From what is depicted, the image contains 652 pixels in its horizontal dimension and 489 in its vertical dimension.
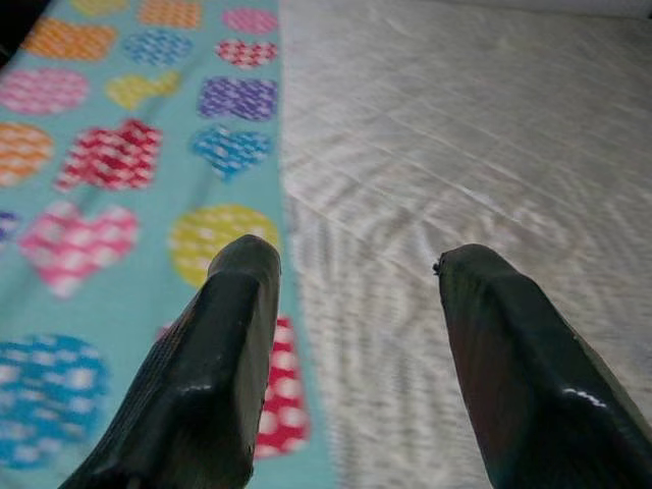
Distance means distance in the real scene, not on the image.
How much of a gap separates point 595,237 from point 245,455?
2.259 ft

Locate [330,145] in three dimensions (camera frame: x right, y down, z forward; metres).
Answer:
(0.004, -0.158, 0.691)

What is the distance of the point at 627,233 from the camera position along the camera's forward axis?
0.64 m

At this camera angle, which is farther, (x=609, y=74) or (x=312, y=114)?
(x=609, y=74)

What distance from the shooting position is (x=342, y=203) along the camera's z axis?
60.2 cm

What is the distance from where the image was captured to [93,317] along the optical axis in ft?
1.40

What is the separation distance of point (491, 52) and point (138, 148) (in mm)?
884

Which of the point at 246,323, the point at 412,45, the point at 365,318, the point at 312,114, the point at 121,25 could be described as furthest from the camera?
the point at 412,45

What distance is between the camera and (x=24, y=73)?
0.70m

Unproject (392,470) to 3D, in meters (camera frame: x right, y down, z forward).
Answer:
(0.059, 0.210, 0.375)

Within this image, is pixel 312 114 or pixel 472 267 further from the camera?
pixel 312 114

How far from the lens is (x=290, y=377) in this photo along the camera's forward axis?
1.358 feet

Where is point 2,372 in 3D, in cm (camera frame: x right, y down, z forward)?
(-29.4, 12.0, 37.3)

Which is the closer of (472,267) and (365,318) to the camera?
(472,267)

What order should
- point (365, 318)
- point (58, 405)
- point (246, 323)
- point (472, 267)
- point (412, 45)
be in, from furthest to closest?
point (412, 45) → point (365, 318) → point (58, 405) → point (472, 267) → point (246, 323)

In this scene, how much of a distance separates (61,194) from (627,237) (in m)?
0.81

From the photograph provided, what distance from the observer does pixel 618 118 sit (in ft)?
2.94

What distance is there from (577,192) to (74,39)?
0.96m

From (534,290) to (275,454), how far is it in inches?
13.86

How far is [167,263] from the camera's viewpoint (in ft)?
1.58

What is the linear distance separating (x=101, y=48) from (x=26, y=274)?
539mm

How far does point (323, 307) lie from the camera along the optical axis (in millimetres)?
482

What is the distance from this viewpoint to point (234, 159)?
0.62 metres
